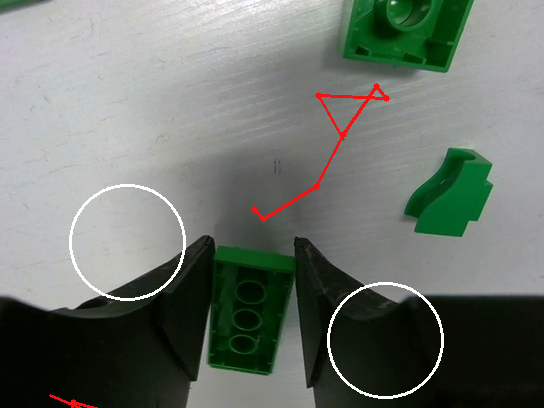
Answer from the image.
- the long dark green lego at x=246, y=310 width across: 0.031 m
